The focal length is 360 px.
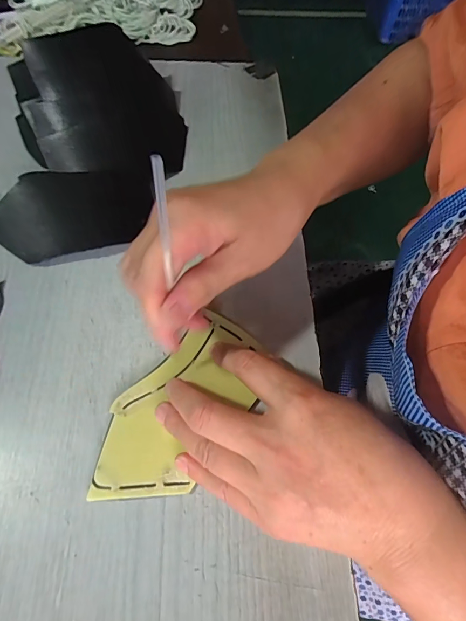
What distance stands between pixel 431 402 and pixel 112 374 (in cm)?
20.3

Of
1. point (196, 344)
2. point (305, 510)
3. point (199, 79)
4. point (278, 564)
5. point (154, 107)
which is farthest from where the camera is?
point (199, 79)

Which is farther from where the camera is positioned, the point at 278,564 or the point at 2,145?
the point at 2,145

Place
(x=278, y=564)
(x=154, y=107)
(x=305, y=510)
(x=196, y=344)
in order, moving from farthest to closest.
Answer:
(x=154, y=107) → (x=196, y=344) → (x=278, y=564) → (x=305, y=510)

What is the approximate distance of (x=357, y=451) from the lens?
0.572 feet

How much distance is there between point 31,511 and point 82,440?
0.153 feet

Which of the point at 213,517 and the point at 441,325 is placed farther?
the point at 213,517

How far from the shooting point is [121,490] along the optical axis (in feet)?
0.710

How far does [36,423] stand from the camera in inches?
9.45

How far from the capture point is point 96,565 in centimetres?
20.3

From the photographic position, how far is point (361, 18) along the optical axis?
2079mm

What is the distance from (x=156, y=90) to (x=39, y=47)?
9.8 cm

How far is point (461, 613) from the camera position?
15.0cm

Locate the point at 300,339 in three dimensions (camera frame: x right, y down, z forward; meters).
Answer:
(0.051, 0.023, 0.265)

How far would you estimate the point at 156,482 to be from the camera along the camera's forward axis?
0.219 metres

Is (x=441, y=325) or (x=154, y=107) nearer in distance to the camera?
(x=441, y=325)

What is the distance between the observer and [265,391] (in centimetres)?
19.8

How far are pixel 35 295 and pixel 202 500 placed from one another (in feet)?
0.643

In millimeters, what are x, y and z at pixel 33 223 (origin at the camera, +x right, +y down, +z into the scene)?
(-155, -66, 297)

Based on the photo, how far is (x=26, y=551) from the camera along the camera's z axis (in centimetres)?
20.6

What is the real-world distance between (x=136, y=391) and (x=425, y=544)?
0.616ft

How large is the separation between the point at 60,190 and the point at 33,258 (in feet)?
0.192

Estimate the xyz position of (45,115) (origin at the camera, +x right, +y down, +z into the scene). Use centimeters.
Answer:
(-16.0, -16.7, 32.9)
